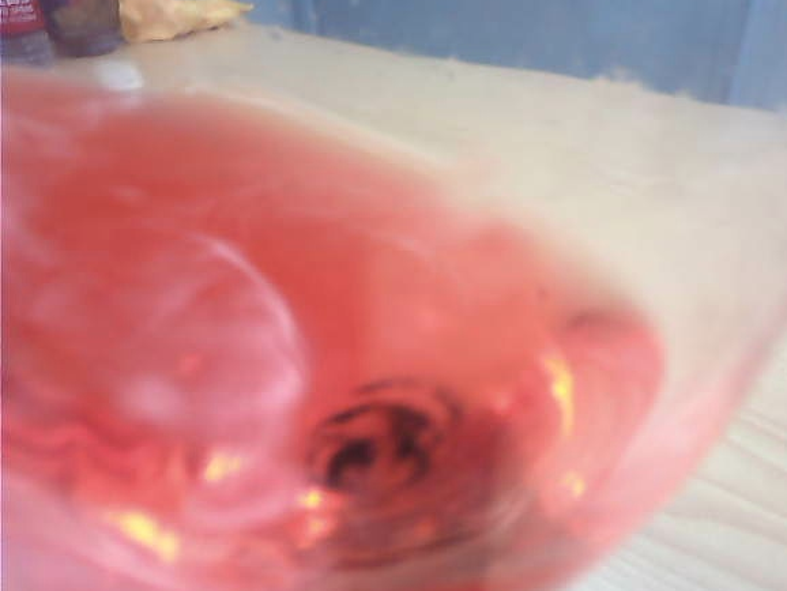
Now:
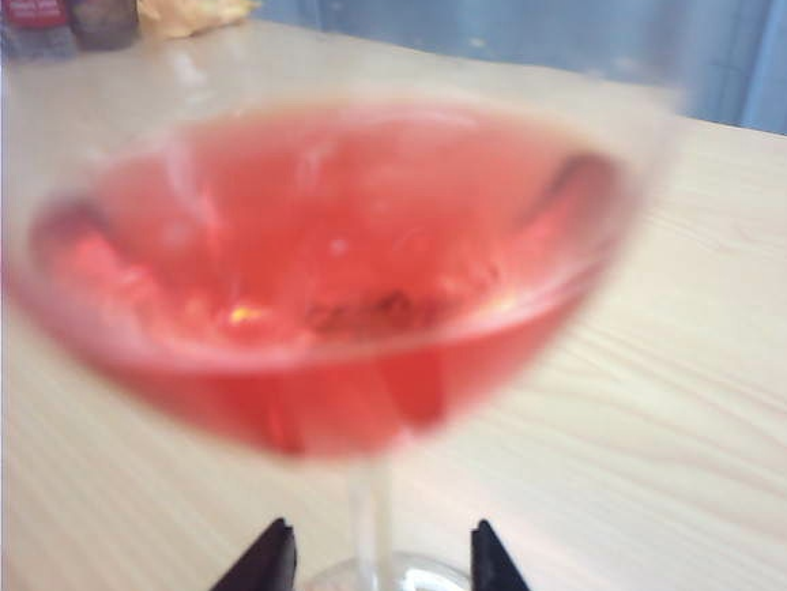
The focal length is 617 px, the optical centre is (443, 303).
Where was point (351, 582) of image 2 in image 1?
out of view
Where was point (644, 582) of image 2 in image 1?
out of view
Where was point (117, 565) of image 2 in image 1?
out of view
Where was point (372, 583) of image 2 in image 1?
out of view
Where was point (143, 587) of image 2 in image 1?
out of view
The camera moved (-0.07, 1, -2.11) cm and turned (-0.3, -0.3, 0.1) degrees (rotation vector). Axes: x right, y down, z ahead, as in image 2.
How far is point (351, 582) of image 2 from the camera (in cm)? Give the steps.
In image 1: out of view, so can't triangulate
Depth by eye ≈ 17.3 cm
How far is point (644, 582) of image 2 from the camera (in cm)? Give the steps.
In image 1: out of view, so can't triangulate
Depth by eye ≈ 17.3 cm
